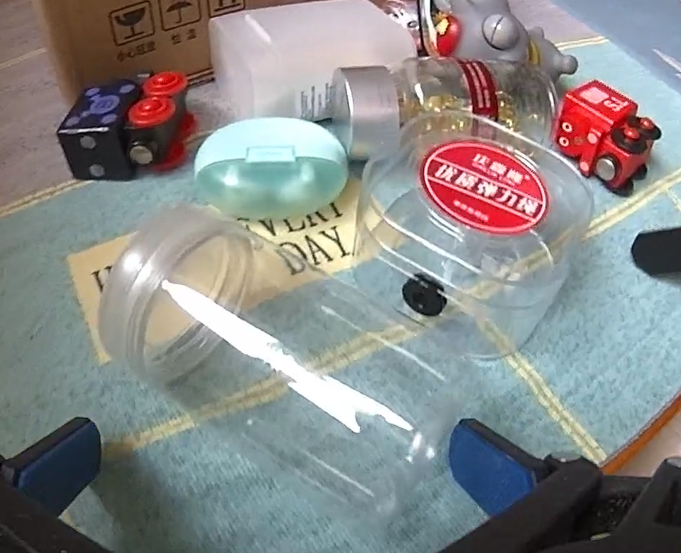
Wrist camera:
What is the distance between the camera and the point at (252, 518) (millimetres)? Roughly is fine. Spell it out. One hundred thirty-three millimetres
Determine whether the point at (43, 196) is positioned at a distance of less than 300 millimetres from the camera. True or false? True
what depth is the point at (3, 33) at
In millimetres, please. Roughly is fine. Spell it out. Three hundred two millimetres
How far off is the point at (573, 530) from whoever took this picture (millimetres)? Roughly is fine. Spell it out. Eighty-three millimetres
Less than 400 millimetres from the camera: is that where the point at (358, 55) is? True or false? True
Say which is nearer to the lens: the point at (84, 501) or the point at (164, 133). The point at (84, 501)
